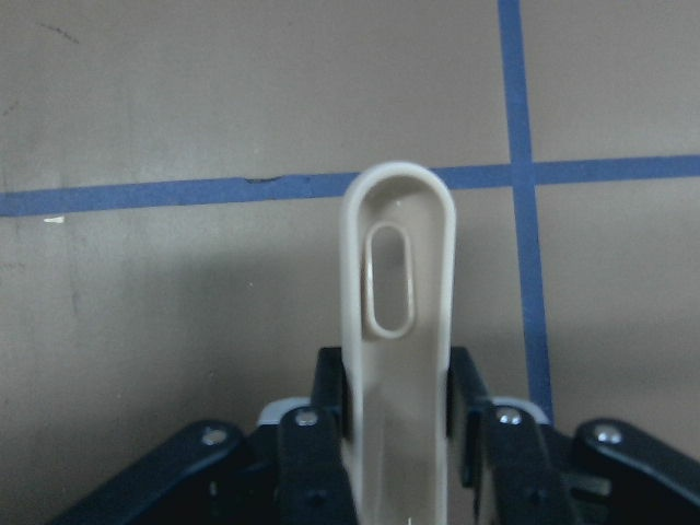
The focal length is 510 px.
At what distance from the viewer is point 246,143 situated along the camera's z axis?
0.21 metres

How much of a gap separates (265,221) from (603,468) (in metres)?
0.15

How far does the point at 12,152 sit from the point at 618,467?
235mm

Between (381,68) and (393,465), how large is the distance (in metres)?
0.16

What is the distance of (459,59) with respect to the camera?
0.717 feet

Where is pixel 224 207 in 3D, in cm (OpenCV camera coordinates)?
(-5.4, -2.2, 20.9)

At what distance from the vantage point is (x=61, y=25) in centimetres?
21.0

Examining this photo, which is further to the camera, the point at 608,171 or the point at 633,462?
the point at 608,171

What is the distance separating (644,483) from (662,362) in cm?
14.3

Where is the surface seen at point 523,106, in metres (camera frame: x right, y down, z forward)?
(0.073, -0.067, 0.219)

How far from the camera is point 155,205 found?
0.21 m

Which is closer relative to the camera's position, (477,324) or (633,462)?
(633,462)

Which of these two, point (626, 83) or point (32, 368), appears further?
point (626, 83)

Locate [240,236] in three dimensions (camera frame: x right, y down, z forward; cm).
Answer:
(-4.7, -1.0, 20.9)

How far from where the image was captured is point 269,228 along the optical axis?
21.0cm

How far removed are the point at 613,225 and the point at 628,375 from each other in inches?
2.52

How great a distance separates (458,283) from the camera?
21.2cm

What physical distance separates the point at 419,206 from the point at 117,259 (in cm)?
12.9

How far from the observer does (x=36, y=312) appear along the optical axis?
20.2 centimetres

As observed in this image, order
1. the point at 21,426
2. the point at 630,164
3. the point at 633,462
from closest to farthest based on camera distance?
the point at 633,462, the point at 21,426, the point at 630,164

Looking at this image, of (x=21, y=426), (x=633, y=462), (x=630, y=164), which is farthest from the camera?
(x=630, y=164)

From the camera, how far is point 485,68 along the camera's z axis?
0.22m

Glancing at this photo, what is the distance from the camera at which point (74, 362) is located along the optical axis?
202 millimetres
